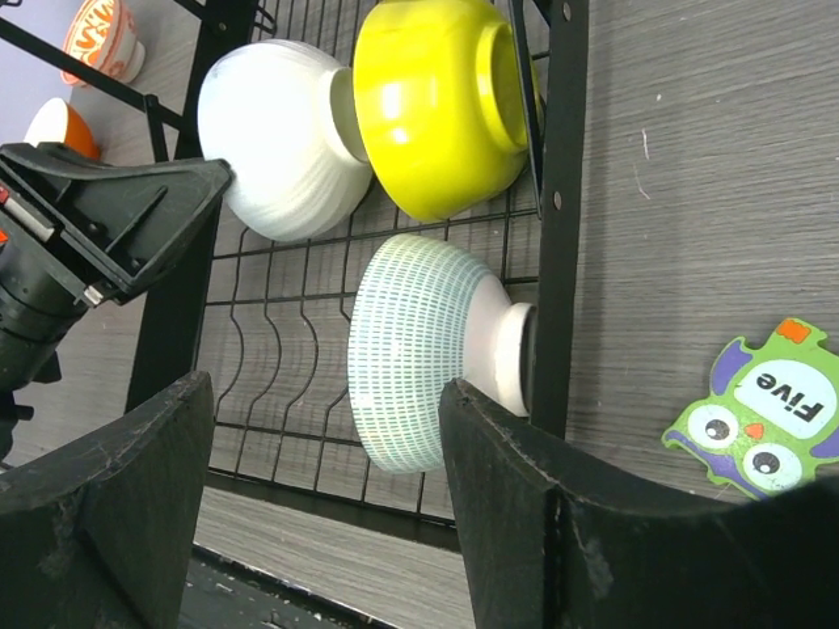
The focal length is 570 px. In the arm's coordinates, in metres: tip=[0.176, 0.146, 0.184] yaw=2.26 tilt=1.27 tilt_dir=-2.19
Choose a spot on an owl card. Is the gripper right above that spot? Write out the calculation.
Owl card: at (781, 422)
Where the gripper would land: (558, 438)
Offset right in the image: about 0.091 m
Offset up in the image: about -0.001 m
Image right, in the arm's axes = (cos(yaw), sin(yaw)) = (cos(2.26), sin(2.26)) = (-0.636, 0.772)
Image up, in the arm's axes = (-sin(yaw), cos(yaw)) = (-0.772, -0.636)
Move = offset right * image right + offset up * image up = 0.091 * (-0.636, 0.772) + (-0.001) * (-0.772, -0.636) = (-0.057, 0.071) m
New position = tip + move = (0.176, 0.146) + (-0.057, 0.071) = (0.119, 0.217) m
Length of the move = sqrt((-0.057)^2 + 0.071^2) = 0.091 m
Lined up (within 0.02 m)? 0.091 >= 0.02, so no
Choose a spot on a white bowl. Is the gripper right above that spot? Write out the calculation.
White bowl: at (275, 108)
Where the gripper would land: (558, 438)
Offset right in the image: about -0.090 m
Offset up in the image: about 0.170 m
Image right, in the arm's axes = (cos(yaw), sin(yaw)) = (cos(2.26), sin(2.26)) = (-0.636, 0.772)
Image up, in the arm's axes = (-sin(yaw), cos(yaw)) = (-0.772, -0.636)
Move = offset right * image right + offset up * image up = -0.090 * (-0.636, 0.772) + 0.170 * (-0.772, -0.636) = (-0.074, -0.178) m
New position = tip + move = (0.176, 0.146) + (-0.074, -0.178) = (0.102, -0.032) m
Length of the move = sqrt((-0.074)^2 + (-0.178)^2) = 0.193 m
Lined up (within 0.02 m)? 0.193 >= 0.02, so no
